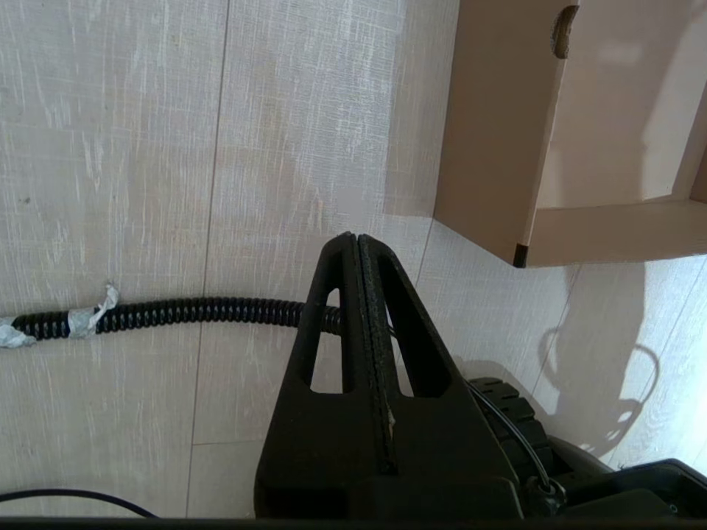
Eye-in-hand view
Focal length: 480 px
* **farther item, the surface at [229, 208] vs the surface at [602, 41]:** surface at [602, 41]
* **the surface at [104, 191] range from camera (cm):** 33.9
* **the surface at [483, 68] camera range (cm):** 37.2
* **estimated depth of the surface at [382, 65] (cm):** 38.2
